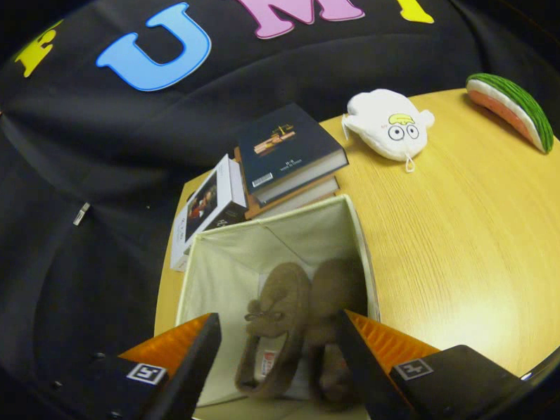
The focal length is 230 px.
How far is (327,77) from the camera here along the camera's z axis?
0.587m

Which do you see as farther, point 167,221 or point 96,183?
point 167,221

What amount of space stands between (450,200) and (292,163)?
0.284 metres

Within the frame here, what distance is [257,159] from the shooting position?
42.2cm

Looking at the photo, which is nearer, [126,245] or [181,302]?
[181,302]

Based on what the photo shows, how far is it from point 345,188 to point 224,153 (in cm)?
47.8

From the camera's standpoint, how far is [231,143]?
734 mm

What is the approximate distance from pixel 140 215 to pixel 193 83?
65.5 cm

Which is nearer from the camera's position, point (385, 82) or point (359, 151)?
point (359, 151)

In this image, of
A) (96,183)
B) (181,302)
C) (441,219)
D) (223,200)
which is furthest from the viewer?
(96,183)

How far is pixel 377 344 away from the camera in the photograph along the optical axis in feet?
0.300

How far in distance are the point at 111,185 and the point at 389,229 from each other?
94.6 cm

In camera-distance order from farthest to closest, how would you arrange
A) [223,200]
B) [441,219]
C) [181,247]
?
[181,247], [223,200], [441,219]

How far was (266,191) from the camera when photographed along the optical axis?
37.2cm

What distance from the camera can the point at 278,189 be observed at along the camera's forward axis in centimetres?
37.5

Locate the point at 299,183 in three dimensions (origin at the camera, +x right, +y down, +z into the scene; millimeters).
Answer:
(31, -49, 373)

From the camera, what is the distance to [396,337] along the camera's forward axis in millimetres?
95

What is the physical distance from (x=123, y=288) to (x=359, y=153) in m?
0.995

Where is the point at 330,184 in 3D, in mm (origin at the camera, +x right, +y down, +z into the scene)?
(84, -50, 380)

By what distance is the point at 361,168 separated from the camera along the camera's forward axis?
46.2 centimetres

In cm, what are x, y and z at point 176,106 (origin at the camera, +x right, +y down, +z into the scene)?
(-31.9, -37.5, 59.9)

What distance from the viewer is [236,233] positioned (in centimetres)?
27.2

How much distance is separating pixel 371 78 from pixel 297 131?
0.438m
